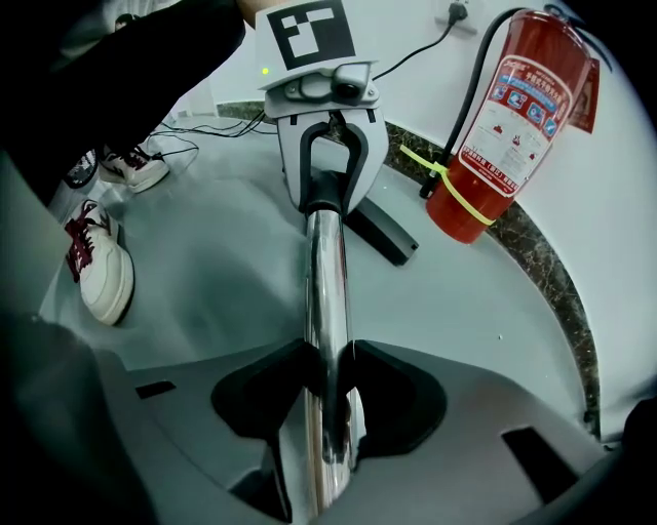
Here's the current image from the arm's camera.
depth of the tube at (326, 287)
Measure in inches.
Around 4.3 inches.
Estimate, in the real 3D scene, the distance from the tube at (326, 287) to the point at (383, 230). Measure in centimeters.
They're about 11.6 centimeters apart.
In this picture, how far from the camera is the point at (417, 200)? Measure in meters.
I'd estimate 0.287 meters.
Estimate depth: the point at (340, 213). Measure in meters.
Close to 0.152 meters.
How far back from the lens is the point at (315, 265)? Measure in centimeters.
It's about 11.6 centimeters away.
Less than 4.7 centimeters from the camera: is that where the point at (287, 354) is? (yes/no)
no
